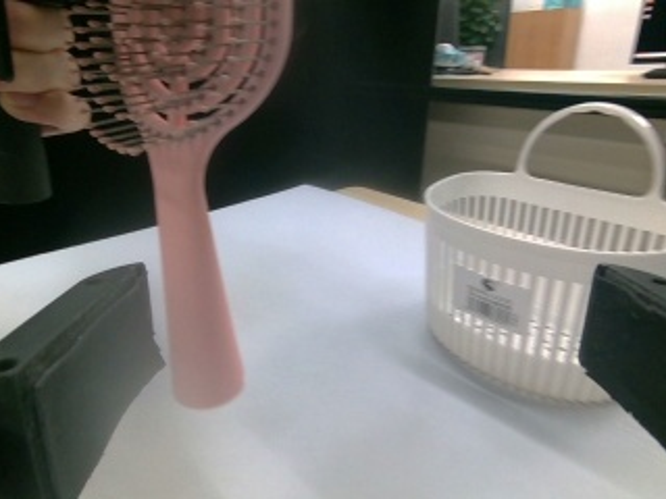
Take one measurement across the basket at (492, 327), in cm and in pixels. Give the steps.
Physical size: about 18.1 cm
Opposite edges: (468, 362), (643, 119)
Size in pixels = sqrt((643 - 468)^2 + (362 - 119)^2) = 299 px
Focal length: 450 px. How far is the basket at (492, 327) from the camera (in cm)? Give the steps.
Distance from the camera = focal length * physical size / size in pixels = 450 * 18.1 / 299 = 27.2 cm
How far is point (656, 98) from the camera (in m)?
0.936
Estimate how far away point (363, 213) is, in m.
0.569
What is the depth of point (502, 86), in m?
1.298
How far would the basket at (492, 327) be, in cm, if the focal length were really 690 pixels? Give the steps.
Distance from the camera = focal length * physical size / size in pixels = 690 * 18.1 / 299 = 41.8 cm
